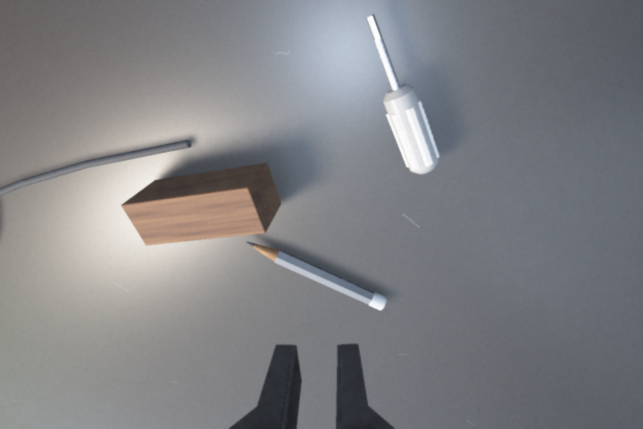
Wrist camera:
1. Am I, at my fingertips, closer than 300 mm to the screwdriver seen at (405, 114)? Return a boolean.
True
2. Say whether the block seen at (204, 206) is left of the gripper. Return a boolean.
True
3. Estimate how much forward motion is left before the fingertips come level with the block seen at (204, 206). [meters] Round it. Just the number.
0.09
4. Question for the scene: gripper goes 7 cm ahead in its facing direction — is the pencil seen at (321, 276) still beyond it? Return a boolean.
True
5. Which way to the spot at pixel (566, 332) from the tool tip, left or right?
right
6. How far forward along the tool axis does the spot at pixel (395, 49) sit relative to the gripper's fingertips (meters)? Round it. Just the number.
0.12
